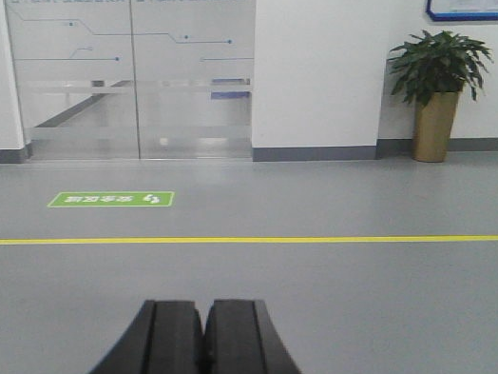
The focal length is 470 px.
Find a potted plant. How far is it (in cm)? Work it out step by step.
Pixel: (435, 66)
Opposite edges: (414, 130), (450, 31)
Size in pixels = sqrt((450 - 414)^2 + (130 - 31)^2) = 105 px
Real size ≈ 70.8 cm
Distance = focal length * real size / size in pixels = 470 * 70.8 / 105 = 316.9 cm
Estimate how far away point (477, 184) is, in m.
2.970
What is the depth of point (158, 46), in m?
3.370
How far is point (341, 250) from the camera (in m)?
2.143
